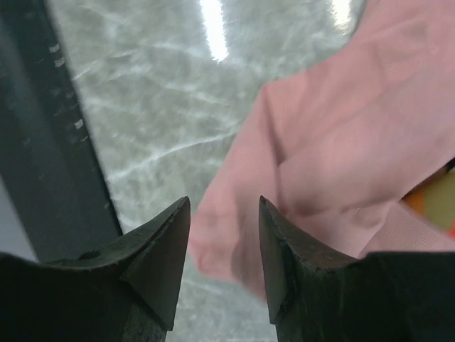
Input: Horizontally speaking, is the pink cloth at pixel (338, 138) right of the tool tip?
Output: Yes.
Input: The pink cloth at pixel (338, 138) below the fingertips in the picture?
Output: No.
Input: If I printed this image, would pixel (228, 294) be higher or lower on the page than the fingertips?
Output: Lower.
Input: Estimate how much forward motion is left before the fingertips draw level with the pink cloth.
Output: 4.6 cm.
